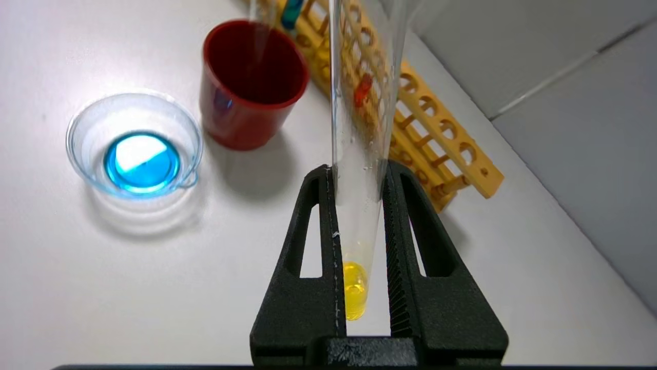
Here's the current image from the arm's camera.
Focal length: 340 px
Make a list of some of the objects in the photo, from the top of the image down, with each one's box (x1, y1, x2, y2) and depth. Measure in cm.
- yellow test tube rack: [259, 0, 504, 212]; 38.7 cm
- red plastic cup: [200, 20, 308, 151]; 30.4 cm
- clear glass cup: [66, 90, 203, 200]; 28.4 cm

